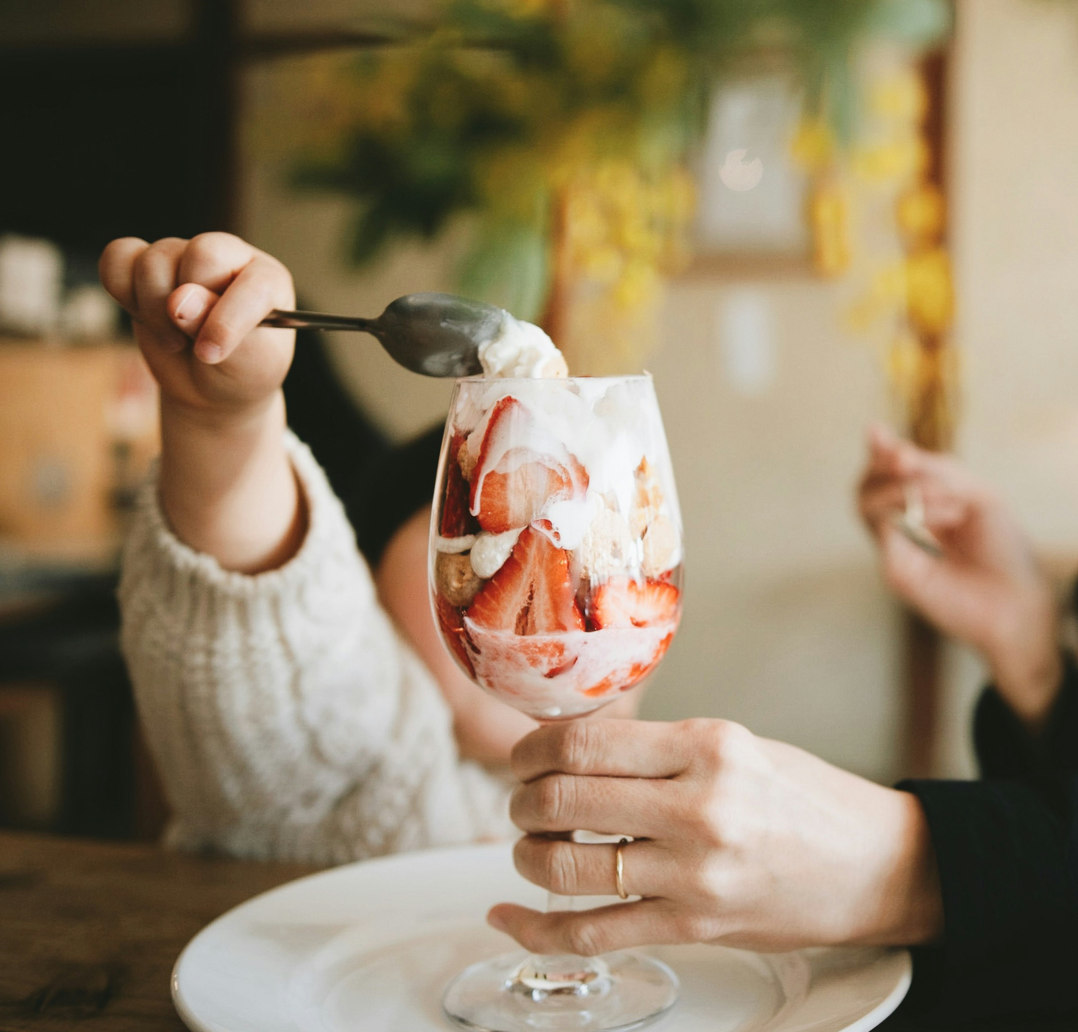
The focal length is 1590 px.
- The framed picture on wall: more than 140 inches from the lens or not? Reply YES or NO.
- NO
- The cream knit sweater: more than 10 inches from the lens or not? Reply YES or NO.
- YES
- The strawberry parfait: more than 9 inches from the lens or not? Reply YES or NO.
- YES
- The metal spoon seen at (416, 330): more than 10 inches from the lens or not? Reply YES or NO.
- YES
- The surface at (272, 299): more than 40 inches from the lens or not? Reply YES or NO.
- NO
- The sliced strawberry seen at (518, 472): more than 9 inches from the lens or not? Reply YES or NO.
- YES
- Camera distance of the surface at (669, 220)?
- 59.3 inches
